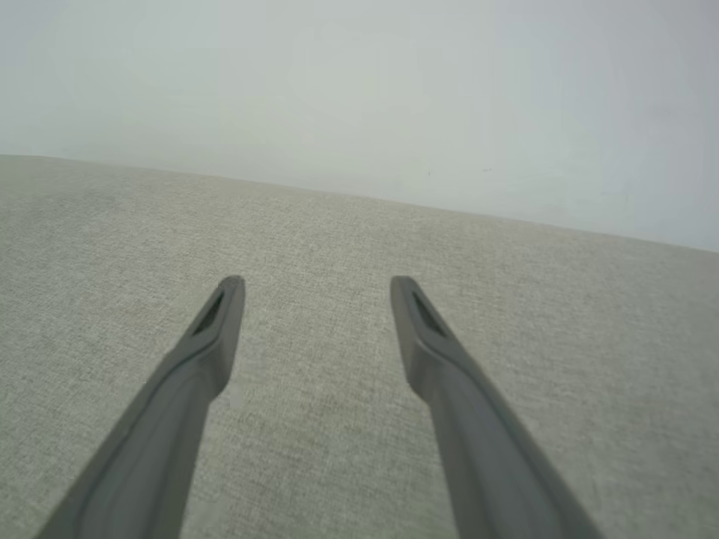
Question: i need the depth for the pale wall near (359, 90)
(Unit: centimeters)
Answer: 46.7 centimeters

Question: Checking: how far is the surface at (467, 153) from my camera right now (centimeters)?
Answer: 48.4 centimeters

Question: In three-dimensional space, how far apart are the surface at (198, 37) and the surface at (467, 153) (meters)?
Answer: 0.396 meters

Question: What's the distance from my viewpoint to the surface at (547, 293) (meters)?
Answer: 0.242 meters

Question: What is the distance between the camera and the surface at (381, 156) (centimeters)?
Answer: 51.0 centimeters

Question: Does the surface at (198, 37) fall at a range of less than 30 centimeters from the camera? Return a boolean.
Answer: False

